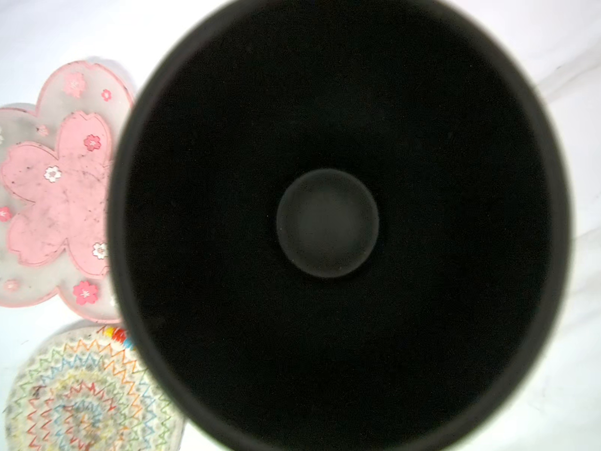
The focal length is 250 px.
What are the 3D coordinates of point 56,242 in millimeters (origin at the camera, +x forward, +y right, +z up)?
(170, -155, -10)

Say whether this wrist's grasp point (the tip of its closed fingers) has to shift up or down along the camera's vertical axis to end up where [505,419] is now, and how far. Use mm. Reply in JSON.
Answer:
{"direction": "down", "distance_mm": 68}

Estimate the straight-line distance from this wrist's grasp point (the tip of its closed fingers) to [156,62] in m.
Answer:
0.19

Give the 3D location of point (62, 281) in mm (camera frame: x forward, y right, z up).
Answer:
(171, -151, -33)

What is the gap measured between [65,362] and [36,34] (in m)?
0.20

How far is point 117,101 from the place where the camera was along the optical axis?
6.54 inches

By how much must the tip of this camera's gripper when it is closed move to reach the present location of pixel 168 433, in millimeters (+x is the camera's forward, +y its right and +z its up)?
(67, -84, -72)

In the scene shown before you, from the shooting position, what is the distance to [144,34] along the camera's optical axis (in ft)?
0.55

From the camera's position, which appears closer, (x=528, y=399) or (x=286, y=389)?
(x=286, y=389)

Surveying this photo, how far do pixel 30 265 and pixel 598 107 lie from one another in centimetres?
38.1

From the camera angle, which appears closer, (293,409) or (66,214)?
(293,409)

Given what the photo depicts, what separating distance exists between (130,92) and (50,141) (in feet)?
0.19

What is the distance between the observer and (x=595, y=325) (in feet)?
0.50

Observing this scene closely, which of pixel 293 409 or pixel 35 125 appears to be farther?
pixel 35 125

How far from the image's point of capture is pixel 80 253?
0.557 feet

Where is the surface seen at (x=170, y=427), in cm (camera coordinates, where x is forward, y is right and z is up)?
(16.4, -7.8, -11.4)

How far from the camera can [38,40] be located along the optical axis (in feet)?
0.56

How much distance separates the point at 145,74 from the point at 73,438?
0.711 feet

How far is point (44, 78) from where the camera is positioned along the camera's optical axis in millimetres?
172

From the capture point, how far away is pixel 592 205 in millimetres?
153

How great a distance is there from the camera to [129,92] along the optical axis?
0.551ft

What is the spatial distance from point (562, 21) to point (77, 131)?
328mm

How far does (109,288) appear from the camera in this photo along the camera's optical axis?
0.17 m

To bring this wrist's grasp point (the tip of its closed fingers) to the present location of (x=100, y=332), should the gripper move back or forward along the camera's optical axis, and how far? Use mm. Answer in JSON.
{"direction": "forward", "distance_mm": 71}

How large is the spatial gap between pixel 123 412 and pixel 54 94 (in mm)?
194
